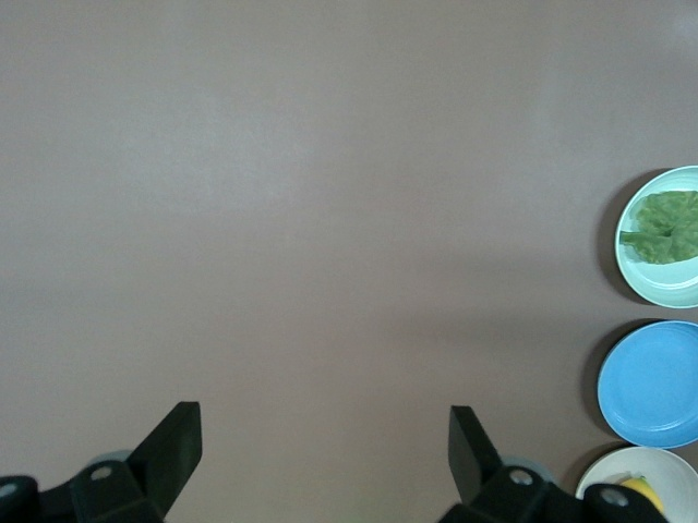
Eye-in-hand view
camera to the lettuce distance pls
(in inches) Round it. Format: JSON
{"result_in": 23}
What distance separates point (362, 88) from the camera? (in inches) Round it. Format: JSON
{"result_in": 23}
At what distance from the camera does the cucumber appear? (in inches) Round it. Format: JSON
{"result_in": null}
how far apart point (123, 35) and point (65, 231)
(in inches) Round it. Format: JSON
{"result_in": 11}
